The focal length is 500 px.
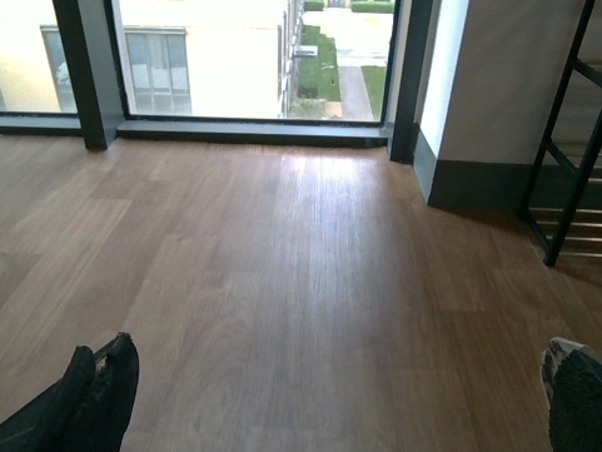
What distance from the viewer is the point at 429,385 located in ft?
2.24

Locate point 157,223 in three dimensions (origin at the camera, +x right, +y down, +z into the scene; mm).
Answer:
(-306, -5, 1056)

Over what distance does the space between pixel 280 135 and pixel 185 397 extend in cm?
96.0

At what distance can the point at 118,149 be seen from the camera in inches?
56.72

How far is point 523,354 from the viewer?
730 millimetres

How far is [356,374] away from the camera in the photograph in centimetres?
69.5

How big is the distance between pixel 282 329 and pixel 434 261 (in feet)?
1.11

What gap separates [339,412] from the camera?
64.4 centimetres

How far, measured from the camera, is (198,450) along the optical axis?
1.949 feet

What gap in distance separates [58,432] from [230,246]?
914 mm

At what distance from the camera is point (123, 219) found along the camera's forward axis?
3.516ft

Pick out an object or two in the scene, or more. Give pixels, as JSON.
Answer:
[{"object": "tall window", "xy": [218, 25]}, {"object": "rack", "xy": [592, 127]}]

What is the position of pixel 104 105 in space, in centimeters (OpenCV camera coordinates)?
(-56.0, -34.1, 142.1)

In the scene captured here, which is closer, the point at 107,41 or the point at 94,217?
the point at 94,217

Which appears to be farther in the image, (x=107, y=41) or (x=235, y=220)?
(x=107, y=41)

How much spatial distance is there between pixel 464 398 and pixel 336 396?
17.4 cm

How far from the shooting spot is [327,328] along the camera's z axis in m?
0.77

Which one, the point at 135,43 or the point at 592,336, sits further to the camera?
the point at 135,43
